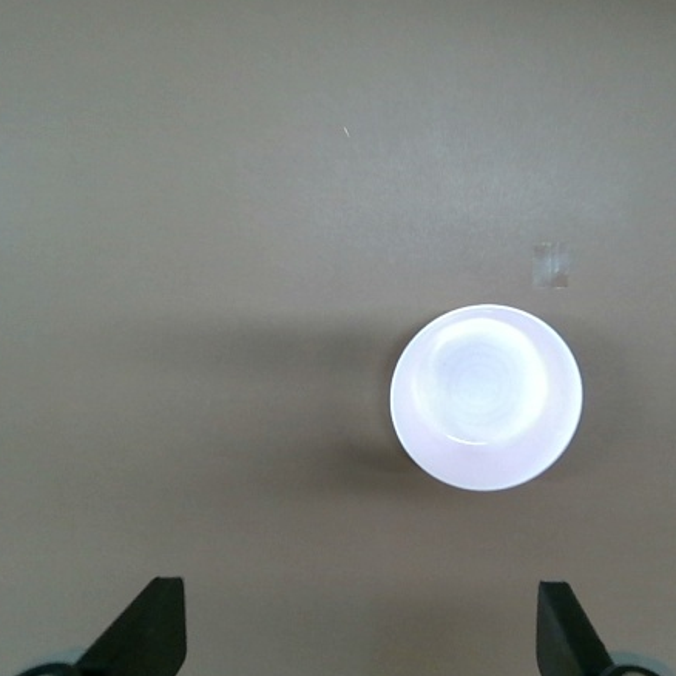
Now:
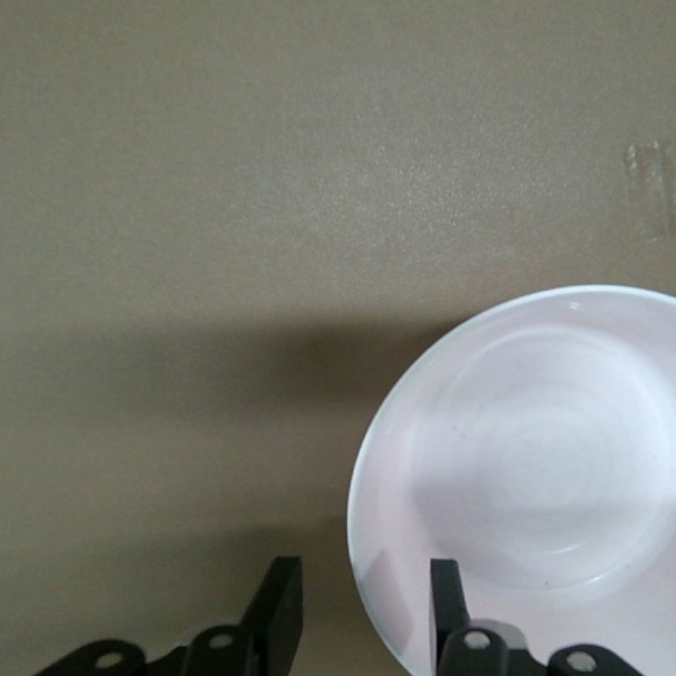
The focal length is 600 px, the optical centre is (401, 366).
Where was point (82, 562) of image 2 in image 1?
[258, 398]
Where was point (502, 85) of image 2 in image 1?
[483, 209]
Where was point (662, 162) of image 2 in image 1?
[551, 253]
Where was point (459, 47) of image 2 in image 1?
[466, 190]
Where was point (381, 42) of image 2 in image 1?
[433, 183]
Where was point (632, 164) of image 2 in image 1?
[537, 252]
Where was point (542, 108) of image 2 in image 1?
[500, 222]
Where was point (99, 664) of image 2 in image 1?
on the gripper
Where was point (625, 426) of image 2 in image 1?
[519, 371]
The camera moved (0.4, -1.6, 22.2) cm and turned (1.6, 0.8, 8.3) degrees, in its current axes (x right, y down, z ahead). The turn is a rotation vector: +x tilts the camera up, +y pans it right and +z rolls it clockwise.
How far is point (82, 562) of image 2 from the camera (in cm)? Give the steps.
Match in image 1: (258, 398)
Lens distortion: small
Corrected for the turn = (258, 398) rotated by (-1.6, -0.8, -8.3) degrees = (256, 436)
Shift in x = 256 − 82 = 174 px
Pixels from centre = 256 − 401 = -145 px
Depth = (focal length × move right − pixels from centre × move ahead) / shift = (600 × 0.4 − (-145) × 22.2) / 174 = (240 − (-3219)) / 174 = 3459 / 174 = 19.9 cm
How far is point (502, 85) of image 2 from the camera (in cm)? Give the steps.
Match in image 1: (483, 209)
Lens distortion: small
Corrected for the turn = (483, 209) rotated by (-1.6, -0.8, -8.3) degrees = (452, 217)
Shift in y = 217 − 85 = 132 px
Pixels from centre = 217 − 366 = -149 px
Depth = (focal length × move down − pixels from centre × move ahead) / shift = (600 × (-1.6) − (-149) × 22.2) / 132 = (-960 − (-3307.8)) / 132 = 2347.8 / 132 = 17.8 cm
